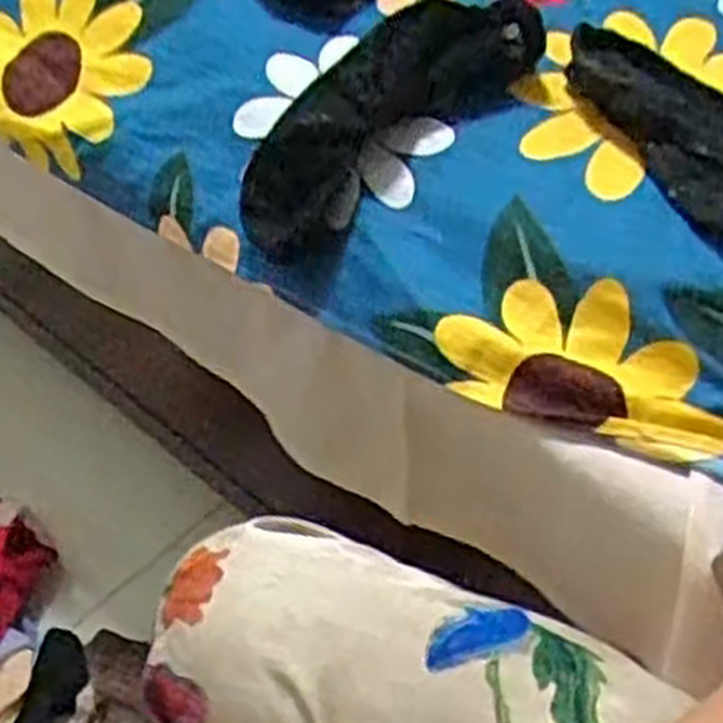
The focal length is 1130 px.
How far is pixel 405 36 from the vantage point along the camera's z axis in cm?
63.9

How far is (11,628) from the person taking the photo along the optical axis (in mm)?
1017

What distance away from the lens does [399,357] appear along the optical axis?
0.589 meters

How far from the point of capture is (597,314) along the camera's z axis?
563mm

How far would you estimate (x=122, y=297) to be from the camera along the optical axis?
859mm

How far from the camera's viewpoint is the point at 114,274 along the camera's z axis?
834mm

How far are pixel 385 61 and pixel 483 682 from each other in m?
0.350

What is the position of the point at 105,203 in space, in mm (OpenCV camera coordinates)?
(-167, -102, 748)

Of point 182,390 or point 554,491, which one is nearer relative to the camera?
point 554,491

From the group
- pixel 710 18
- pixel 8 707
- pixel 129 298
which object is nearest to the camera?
pixel 710 18

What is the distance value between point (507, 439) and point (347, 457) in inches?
5.71

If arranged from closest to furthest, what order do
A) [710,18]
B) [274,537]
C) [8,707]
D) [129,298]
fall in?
[274,537]
[710,18]
[129,298]
[8,707]

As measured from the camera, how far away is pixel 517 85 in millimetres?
639

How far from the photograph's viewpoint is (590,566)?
583mm

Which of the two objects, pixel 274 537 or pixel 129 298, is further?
pixel 129 298

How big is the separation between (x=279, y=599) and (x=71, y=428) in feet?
3.260

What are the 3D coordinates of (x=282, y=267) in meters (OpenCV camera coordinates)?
(-0.044, -0.052, 0.639)

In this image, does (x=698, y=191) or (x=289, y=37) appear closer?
(x=698, y=191)

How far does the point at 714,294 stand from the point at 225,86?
1.061 ft

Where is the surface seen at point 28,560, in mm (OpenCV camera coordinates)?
(-310, 186, 1035)

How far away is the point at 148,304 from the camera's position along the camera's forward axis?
2.713 feet

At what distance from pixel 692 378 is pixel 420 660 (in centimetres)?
19.6

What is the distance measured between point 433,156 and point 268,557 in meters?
0.255
